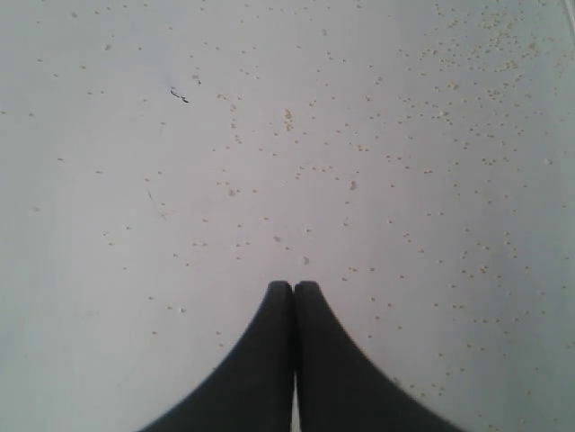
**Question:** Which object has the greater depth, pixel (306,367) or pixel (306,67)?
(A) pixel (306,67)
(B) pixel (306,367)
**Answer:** (A)

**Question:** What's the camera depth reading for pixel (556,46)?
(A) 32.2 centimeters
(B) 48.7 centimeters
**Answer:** (A)

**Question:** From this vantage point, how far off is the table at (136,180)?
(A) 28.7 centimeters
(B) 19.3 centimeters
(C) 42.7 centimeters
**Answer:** (A)

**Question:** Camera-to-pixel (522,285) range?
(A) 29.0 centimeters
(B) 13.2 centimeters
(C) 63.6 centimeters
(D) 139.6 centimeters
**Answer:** (A)

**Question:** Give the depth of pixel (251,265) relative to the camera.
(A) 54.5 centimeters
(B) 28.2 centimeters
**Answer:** (B)

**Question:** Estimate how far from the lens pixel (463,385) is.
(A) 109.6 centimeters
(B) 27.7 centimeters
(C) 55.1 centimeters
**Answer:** (B)

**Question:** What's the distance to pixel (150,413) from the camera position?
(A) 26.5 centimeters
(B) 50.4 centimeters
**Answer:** (A)

